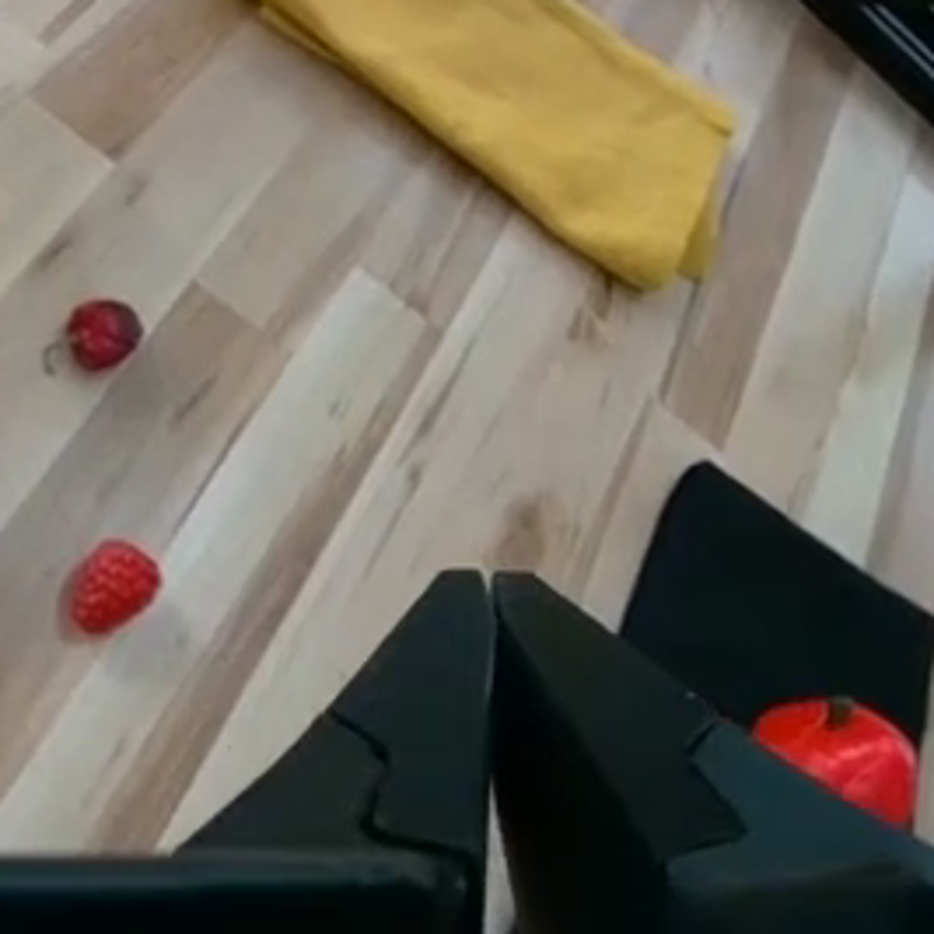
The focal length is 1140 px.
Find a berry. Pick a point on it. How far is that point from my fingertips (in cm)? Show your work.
Where the fingertips would meet: pixel (507, 632), depth ~ 11.0 cm
Berry: pixel (120, 578), depth ~ 32.7 cm
Ahead = object depth - fingertip depth = 32.7 - 11.0 = 21.7 cm
Right of the fingertips ~ -9.1 cm
Down from the fingertips ~ 2.3 cm
Straight-line distance = sqrt(ahead**2 + right**2 + down**2) = sqrt(21.7**2 + (-9.1)**2 + 2.3**2) = 23.6 cm
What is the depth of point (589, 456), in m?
0.45
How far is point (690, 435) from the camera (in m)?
0.48
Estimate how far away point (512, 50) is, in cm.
50.3
